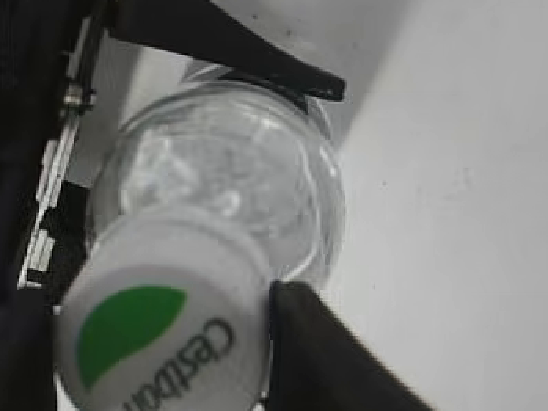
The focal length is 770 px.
<question>To centre the bottle @ (190,289) in the next shot, should the wrist yaw left or right?</question>
<answer>Left</answer>
<question>If the left and right halves of the photo were swapped, would the bottle @ (190,289) end up in the left half?</question>
<answer>No</answer>
